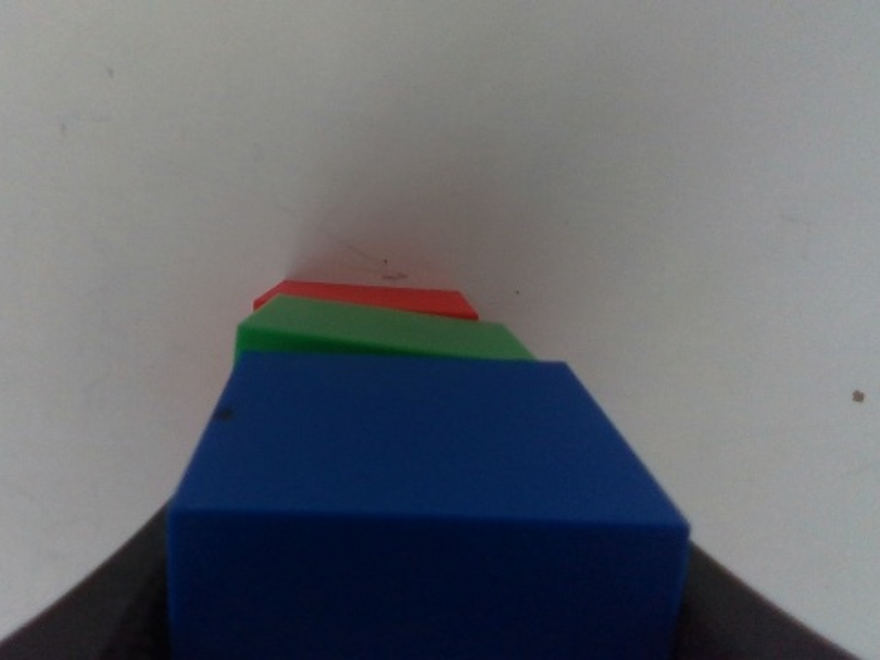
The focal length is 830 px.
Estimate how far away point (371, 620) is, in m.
0.09
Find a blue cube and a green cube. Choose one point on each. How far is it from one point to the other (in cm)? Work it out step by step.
Blue cube: pixel (420, 514), depth ≈ 8.8 cm
Green cube: pixel (382, 334), depth ≈ 15.5 cm
Offset in the image plane ≈ 1.9 cm
Depth offset = 15.5 - 8.8 = 6.7 cm
Total distance = √(offset in the image plane² + depth offset²) = √(1.9² + 6.7²) = 7.0 cm
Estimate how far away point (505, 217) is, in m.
0.23
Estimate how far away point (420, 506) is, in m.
0.09
